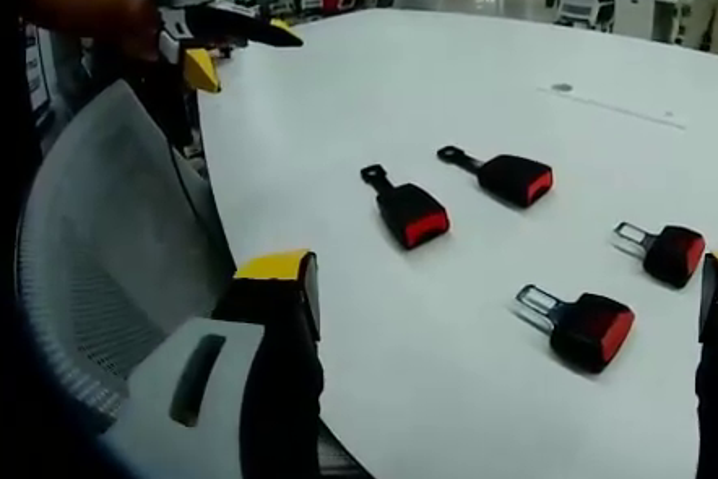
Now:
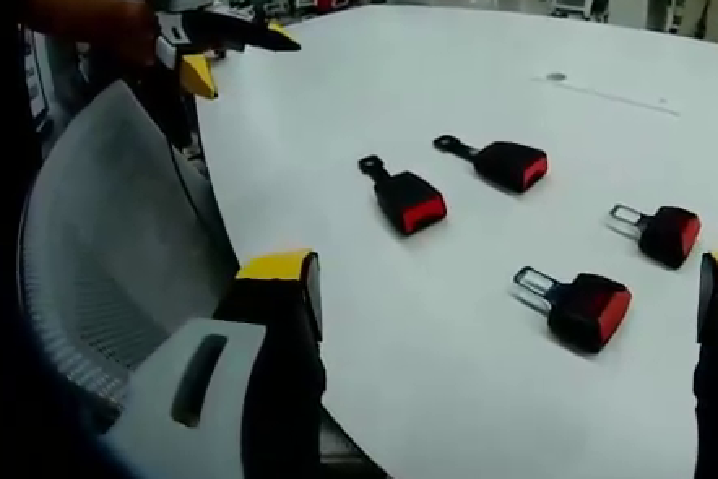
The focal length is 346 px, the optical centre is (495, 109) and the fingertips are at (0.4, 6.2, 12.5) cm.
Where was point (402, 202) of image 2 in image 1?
[404, 214]
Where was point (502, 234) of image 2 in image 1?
[506, 250]
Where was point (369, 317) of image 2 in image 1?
[370, 330]
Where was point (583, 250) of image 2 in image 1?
[587, 269]
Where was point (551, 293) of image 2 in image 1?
[554, 312]
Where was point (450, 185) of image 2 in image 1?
[453, 199]
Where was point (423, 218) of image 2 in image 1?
[425, 232]
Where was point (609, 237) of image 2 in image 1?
[614, 256]
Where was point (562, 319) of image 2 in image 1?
[565, 339]
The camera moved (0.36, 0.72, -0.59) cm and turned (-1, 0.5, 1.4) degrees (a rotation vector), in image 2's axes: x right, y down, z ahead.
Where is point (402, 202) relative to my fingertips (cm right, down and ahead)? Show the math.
Match in image 1: (404, 214)
Lens distortion: small
Corrected for the turn = (404, 214) rotated by (1, -0.5, -1.4) degrees = (404, 210)
Shift in y = 210 − 202 = 8 px, too small to triangulate
Depth by eye ≈ 30.3 cm
Right of the camera ≈ -8.7 cm
Down from the camera ≈ 8.6 cm
From the fingertips = (right, down, depth) − fingertips = (-8.7, 8.6, 30.3) − (0.4, 6.2, 12.5) = (-9.1, 2.4, 17.8) cm
Between the fingers? no
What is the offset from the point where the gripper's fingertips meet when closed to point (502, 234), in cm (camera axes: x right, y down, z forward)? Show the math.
Match in image 1: (506, 250)
Lens distortion: small
Corrected for the turn = (506, 250) rotated by (1, -0.5, -1.4) degrees = (506, 243)
Shift in y = 243 − 234 = 9 px, too small to triangulate
Depth by eye ≈ 30.3 cm
Right of the camera ≈ 0.6 cm
Down from the camera ≈ 11.5 cm
From the fingertips = (right, down, depth) − fingertips = (0.6, 11.5, 30.3) − (0.4, 6.2, 12.5) = (0.2, 5.3, 17.8) cm
Between the fingers? no
